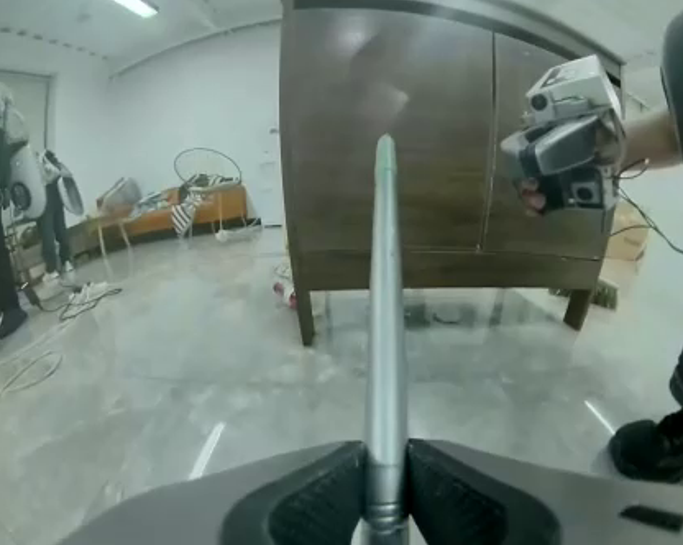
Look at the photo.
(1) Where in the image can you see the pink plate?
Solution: no pink plate in this image
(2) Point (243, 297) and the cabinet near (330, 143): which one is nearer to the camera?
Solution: the cabinet near (330, 143)
